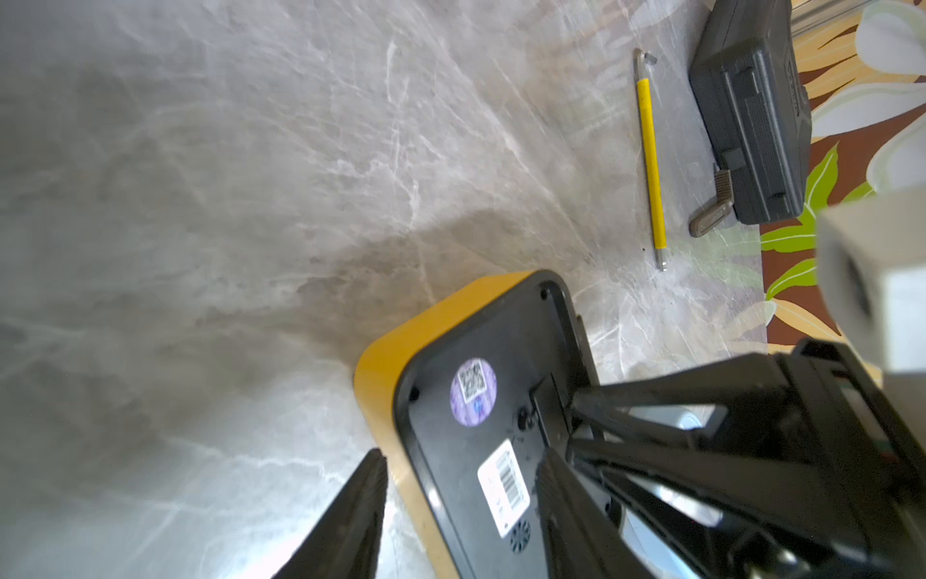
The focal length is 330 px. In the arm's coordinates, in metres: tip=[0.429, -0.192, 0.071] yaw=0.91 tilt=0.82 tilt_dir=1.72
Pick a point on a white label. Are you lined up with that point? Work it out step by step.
White label: at (506, 493)
Spot straight below the gripper: (428, 450)
Error right in the image: about 0.037 m
Error up in the image: about -0.025 m
Image right, in the arm's axes = (cos(yaw), sin(yaw)) = (cos(0.91), sin(0.91)) = (0.614, 0.790)
Image up, in the arm's axes = (-sin(yaw), cos(yaw)) = (-0.790, 0.614)
Move = error right * image right + error up * image up = 0.037 * (0.614, 0.790) + (-0.025) * (-0.790, 0.614) = (0.042, 0.014) m
Target = tip + move = (0.429, -0.192) + (0.042, 0.014) = (0.471, -0.178) m
Length of the move = sqrt(0.042^2 + 0.014^2) = 0.044 m
Lined up (within 0.02 m)? 0.044 >= 0.02, so no
